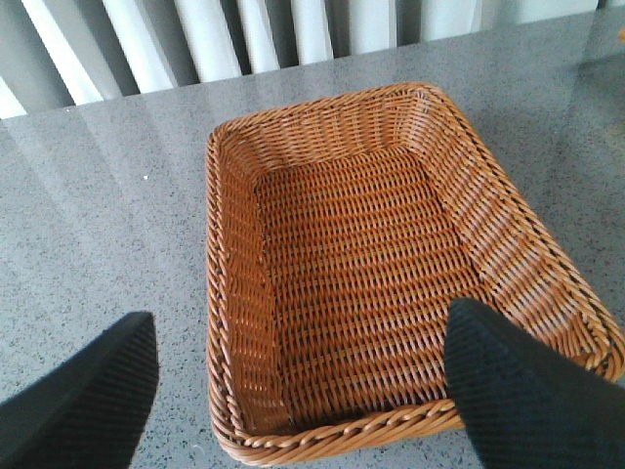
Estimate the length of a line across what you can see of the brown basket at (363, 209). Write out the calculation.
Physical size ≈ 23.6 cm
Opposite edges: (209, 302), (544, 229)
Size in pixels = √((544 - 209)² + (302 - 229)²) = 343 px
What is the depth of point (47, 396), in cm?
7.2
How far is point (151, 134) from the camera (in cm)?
59.8
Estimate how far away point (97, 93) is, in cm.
66.5
